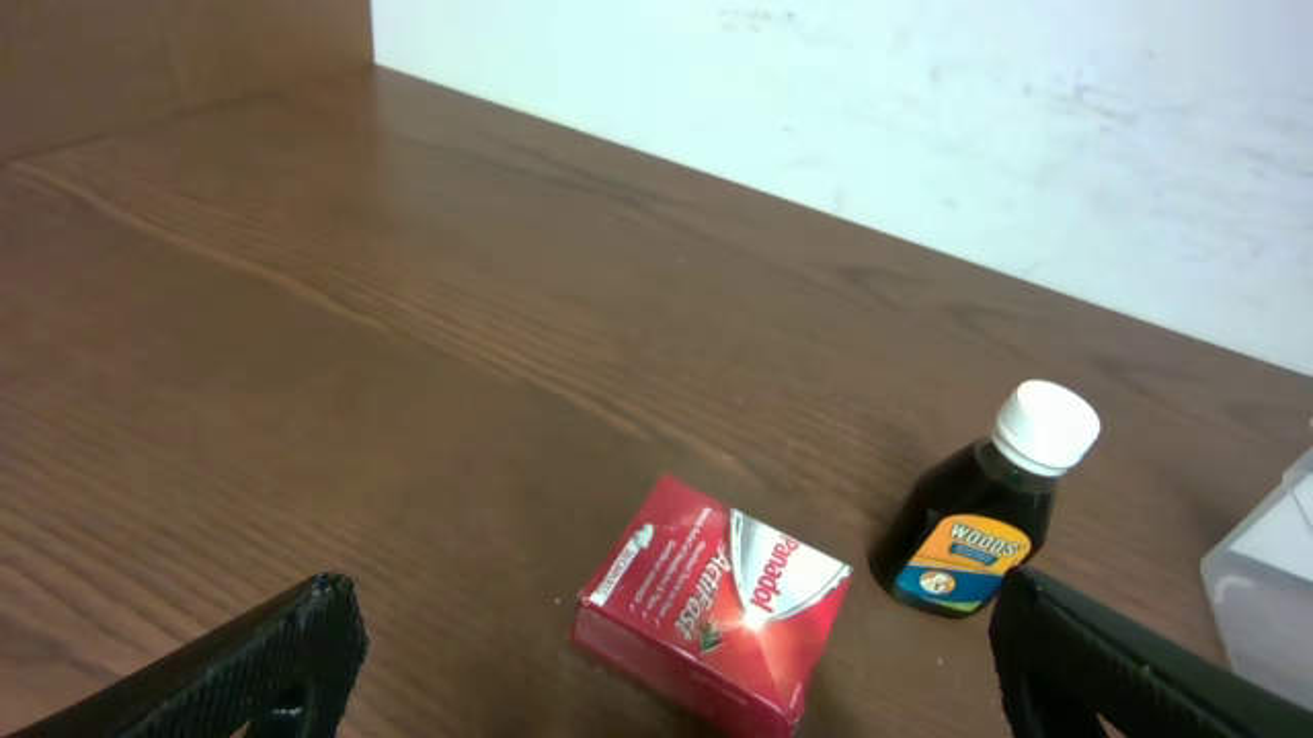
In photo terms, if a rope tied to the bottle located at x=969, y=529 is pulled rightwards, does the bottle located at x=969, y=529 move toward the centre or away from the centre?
Away from the centre
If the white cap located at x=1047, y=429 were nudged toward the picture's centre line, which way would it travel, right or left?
Left
